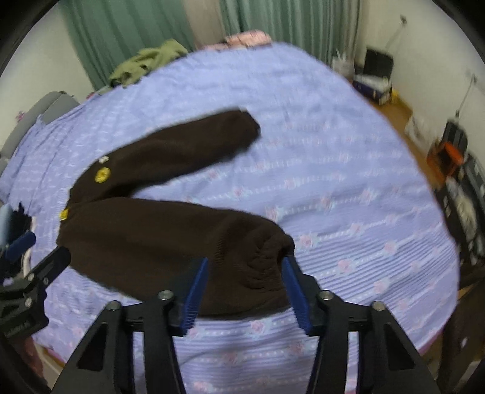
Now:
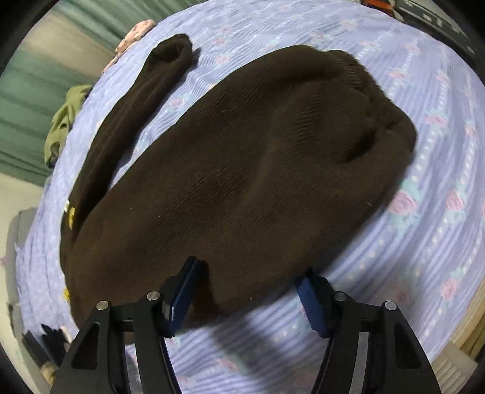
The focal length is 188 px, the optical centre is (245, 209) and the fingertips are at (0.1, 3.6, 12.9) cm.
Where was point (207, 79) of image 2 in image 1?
[240, 176]
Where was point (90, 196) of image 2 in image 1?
[126, 185]
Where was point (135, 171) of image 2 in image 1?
[159, 209]
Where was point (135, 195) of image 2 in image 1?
[149, 224]
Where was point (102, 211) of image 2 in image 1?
[125, 210]
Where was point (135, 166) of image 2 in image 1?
[161, 205]
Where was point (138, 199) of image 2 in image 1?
[149, 227]
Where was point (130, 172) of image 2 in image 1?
[157, 206]
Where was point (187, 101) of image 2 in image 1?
[219, 181]
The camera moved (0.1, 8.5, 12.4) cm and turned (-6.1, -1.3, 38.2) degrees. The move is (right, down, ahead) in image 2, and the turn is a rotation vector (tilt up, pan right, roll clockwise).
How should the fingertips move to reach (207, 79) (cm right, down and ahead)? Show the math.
Match in image 1: (240, 176)
Lens distortion: too large to triangulate
Estimated depth ≈ 18.1 cm
Right of the camera ≈ -4.5 cm
Down from the camera ≈ -15.5 cm
From the fingertips = (right, down, depth) - fingertips = (-4.5, -15.5, 18.1) - (0.1, 3.6, 12.9) = (-4.6, -19.1, 5.2) cm
Would closing now pinch that exact spot? no
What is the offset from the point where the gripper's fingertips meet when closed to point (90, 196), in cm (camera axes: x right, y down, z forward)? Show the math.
Match in image 1: (126, 185)
Lens distortion: too large to triangulate
Estimated depth ≈ 20.2 cm
Right of the camera ≈ -22.4 cm
Down from the camera ≈ -1.8 cm
From the fingertips = (right, down, depth) - fingertips = (-22.4, -1.8, 20.2) - (0.1, 3.6, 12.9) = (-22.5, -5.4, 7.3) cm
Would closing now pinch that exact spot? no
